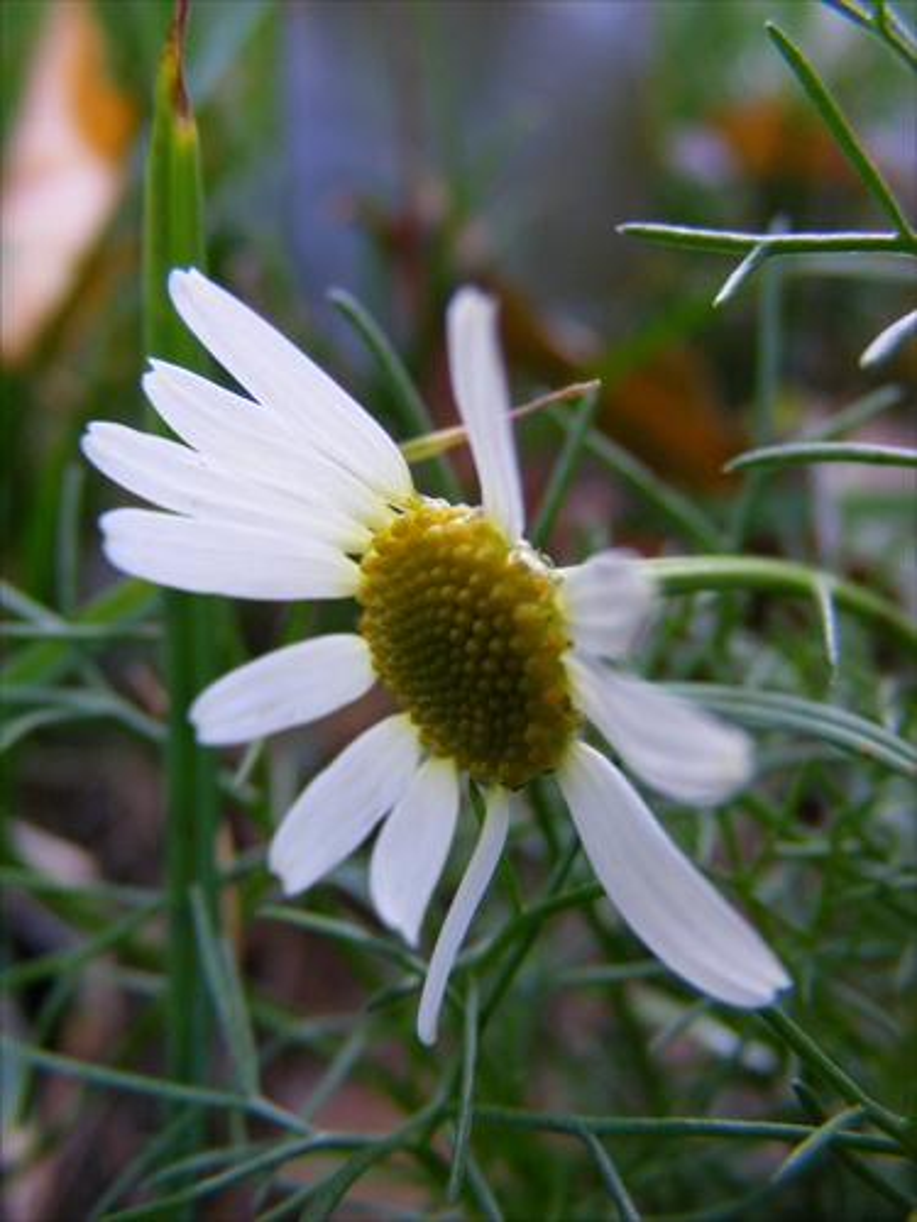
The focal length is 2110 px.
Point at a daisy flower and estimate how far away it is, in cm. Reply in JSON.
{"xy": [421, 639], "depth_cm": 8.2}
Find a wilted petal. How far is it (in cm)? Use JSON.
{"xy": [209, 487], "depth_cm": 7.9}
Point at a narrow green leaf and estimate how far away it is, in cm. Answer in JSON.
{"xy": [465, 1093], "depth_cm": 8.0}
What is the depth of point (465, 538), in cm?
8.0
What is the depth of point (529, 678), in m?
0.078
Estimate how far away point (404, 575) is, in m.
0.083
